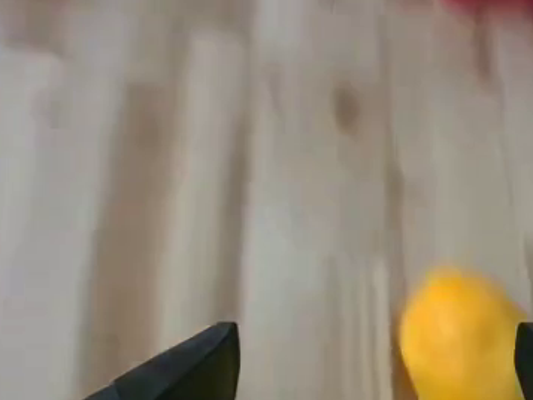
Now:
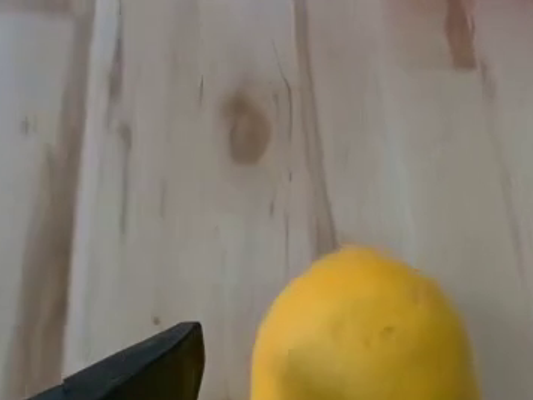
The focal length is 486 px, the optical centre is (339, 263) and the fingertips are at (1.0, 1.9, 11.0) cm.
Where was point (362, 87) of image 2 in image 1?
[417, 86]
